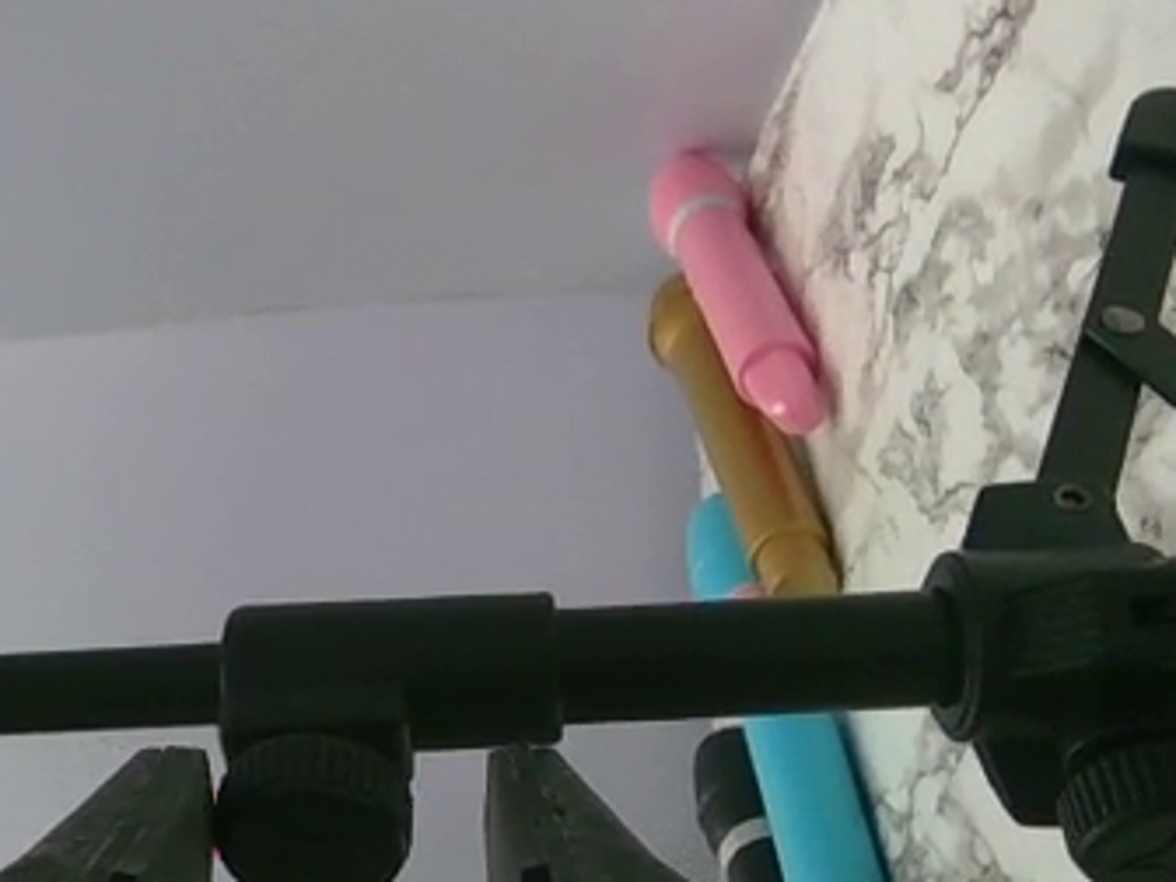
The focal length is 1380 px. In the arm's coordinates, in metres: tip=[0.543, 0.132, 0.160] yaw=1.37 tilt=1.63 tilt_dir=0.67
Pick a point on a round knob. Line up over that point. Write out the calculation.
Round knob: pixel (316, 817)
Going straight down, the gripper lands at: (373, 770)
Error right in the picture ≈ -0.005 m
Error up in the picture ≈ 0.004 m
Picture right, in the arm's axes = (cos(yaw), sin(yaw)) = (cos(1.37), sin(1.37)) = (0.199, 0.980)
Picture up, in the arm's axes = (-sin(yaw), cos(yaw)) = (-0.980, 0.199)
Move = error right × picture right + error up × picture up = -0.005 × (0.199, 0.980) + 0.004 × (-0.980, 0.199) = (-0.005, -0.004) m
Goal = tip + move = (0.543, 0.132) + (-0.005, -0.004) = (0.538, 0.128) m
Length of the move = √((-0.005)² + (-0.004)²) = 0.006 m
Lined up before the move (within 0.02 m)? 0.006 < 0.02, so yes
